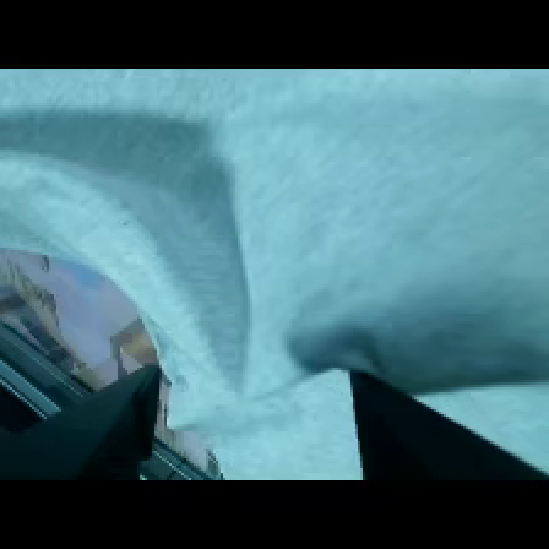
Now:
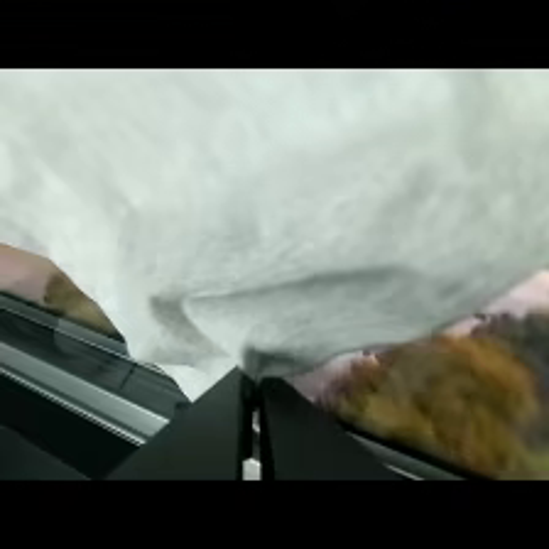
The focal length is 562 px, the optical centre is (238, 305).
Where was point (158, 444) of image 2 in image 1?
on the gripper
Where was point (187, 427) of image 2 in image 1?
on the gripper
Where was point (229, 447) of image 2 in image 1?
on the gripper
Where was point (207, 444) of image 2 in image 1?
on the gripper
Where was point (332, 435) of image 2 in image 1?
on the gripper
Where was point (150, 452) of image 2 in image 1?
on the gripper
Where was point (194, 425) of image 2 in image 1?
on the gripper
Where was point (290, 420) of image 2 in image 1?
on the gripper
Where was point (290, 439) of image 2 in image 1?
on the gripper
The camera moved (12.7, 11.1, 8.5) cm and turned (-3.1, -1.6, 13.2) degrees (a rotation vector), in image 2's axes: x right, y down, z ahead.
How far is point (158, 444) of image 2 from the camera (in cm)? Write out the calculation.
Match in image 1: it moves with the camera, so can't triangulate
Depth ≈ 10.3 cm
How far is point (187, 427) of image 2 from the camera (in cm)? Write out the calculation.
Match in image 1: it moves with the camera, so can't triangulate
Depth ≈ 11.3 cm
